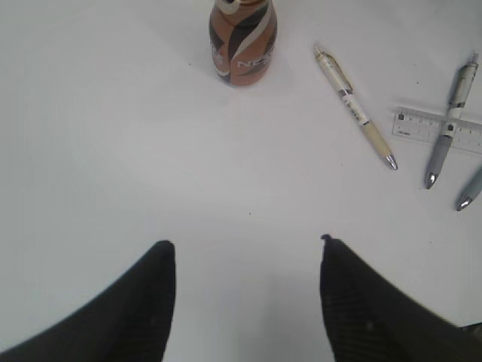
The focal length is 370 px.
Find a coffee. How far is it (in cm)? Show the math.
Location: (242, 40)
Endpoints: (210, 43), (274, 43)
Size in pixels = 274 - 210 = 64 px
Actual size ~ 5.3 cm
Distance from the camera = focal length * actual size / size in pixels = 370 * 5.3 / 64 = 30.6 cm
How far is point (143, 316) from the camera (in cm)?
8.7
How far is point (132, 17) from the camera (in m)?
0.380
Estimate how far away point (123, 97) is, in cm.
37.1
